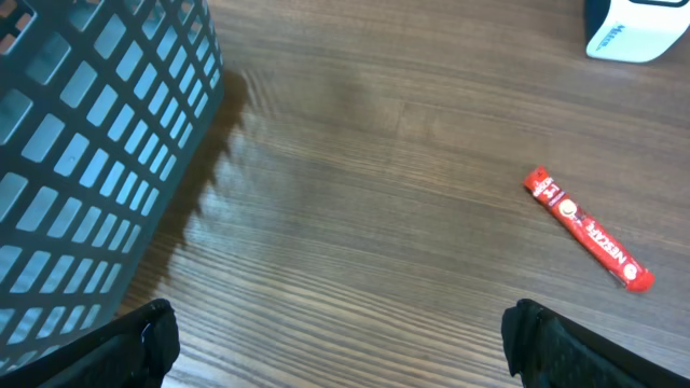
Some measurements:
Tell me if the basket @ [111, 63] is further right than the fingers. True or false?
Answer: False
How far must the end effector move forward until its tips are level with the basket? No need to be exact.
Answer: 162 mm ahead.
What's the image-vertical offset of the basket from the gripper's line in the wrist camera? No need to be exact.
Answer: A correction of 51 mm up.
